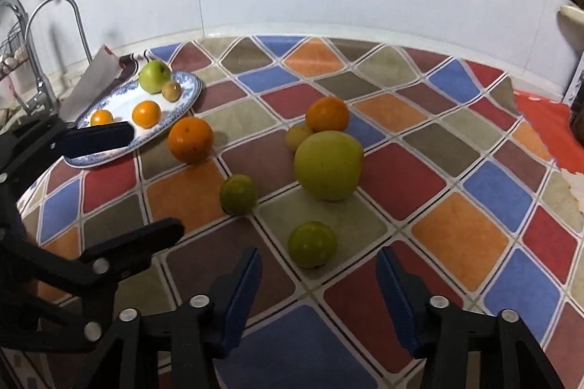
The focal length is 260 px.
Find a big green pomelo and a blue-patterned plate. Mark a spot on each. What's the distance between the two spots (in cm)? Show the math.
Big green pomelo: at (327, 160), depth ≈ 16.2 cm
Blue-patterned plate: at (126, 96), depth ≈ 30.5 cm
Gap across the image ≈ 33.2 cm
Depth gap = 30.5 - 16.2 = 14.3 cm
Distance = √(gap across the image² + depth gap²) = √(33.2² + 14.3²) = 36.1 cm
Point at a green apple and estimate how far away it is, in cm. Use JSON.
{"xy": [156, 73], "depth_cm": 28.4}
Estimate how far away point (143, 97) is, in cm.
30.1
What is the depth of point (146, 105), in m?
0.235
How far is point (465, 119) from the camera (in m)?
0.282
